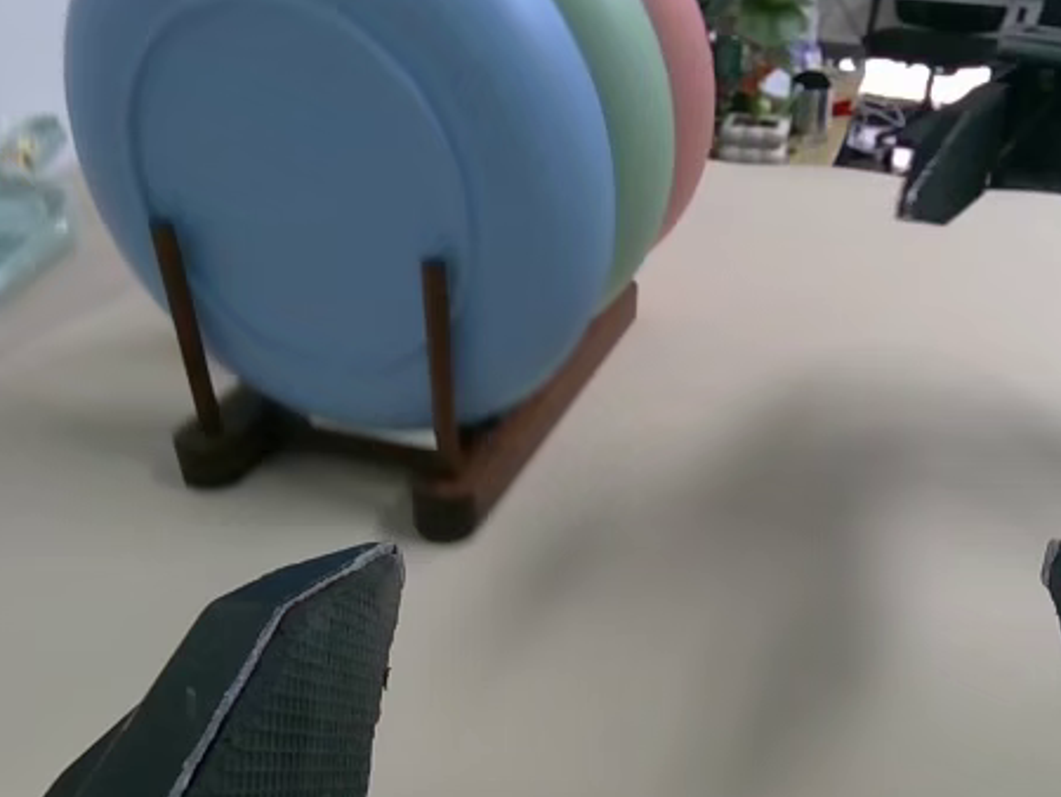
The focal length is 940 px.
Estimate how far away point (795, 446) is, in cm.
38.0
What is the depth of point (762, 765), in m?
0.239
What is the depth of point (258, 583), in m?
0.081
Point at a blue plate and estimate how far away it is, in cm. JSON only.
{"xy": [347, 168], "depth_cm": 27.5}
